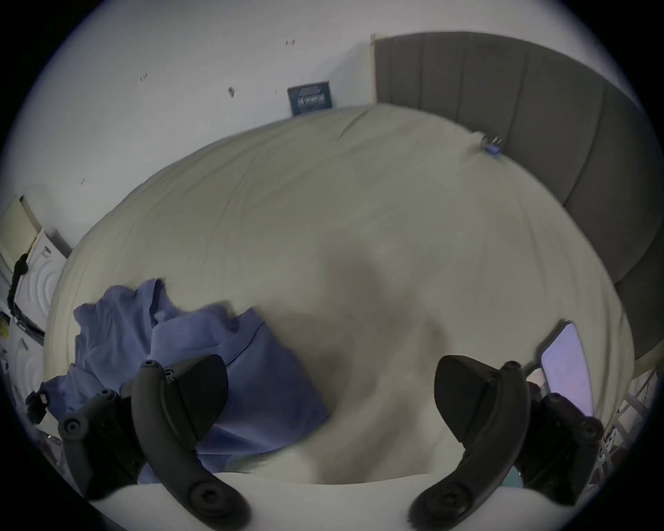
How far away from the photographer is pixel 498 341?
0.114 m

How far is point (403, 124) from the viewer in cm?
32.9

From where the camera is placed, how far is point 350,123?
38.5 centimetres

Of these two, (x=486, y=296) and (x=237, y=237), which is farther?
(x=237, y=237)

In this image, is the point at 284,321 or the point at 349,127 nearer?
the point at 284,321

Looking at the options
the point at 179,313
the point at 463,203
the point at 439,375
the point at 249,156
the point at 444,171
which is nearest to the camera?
the point at 439,375

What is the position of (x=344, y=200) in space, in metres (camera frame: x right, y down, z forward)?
(0.014, -0.074, 0.214)

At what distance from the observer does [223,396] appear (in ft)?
0.255

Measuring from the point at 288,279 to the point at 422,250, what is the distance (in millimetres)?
123

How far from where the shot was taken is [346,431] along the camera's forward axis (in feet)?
0.328

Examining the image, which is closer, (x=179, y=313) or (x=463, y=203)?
(x=179, y=313)

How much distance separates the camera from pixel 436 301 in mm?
140

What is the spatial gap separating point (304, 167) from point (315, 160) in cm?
2.4

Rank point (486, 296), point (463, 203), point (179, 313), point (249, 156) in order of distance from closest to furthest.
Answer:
point (486, 296) → point (179, 313) → point (463, 203) → point (249, 156)

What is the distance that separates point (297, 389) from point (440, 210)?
21.1 cm

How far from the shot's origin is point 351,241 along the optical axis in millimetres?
181

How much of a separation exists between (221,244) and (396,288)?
0.193 meters

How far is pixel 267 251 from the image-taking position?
0.619ft

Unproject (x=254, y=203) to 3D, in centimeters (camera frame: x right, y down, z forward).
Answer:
(-10.3, -8.2, 23.9)

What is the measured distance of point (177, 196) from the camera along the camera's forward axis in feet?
1.036

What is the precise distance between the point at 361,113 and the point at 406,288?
531mm

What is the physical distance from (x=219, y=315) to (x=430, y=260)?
0.617 ft

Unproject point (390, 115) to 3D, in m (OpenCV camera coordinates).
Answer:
(0.147, -0.378, 0.387)
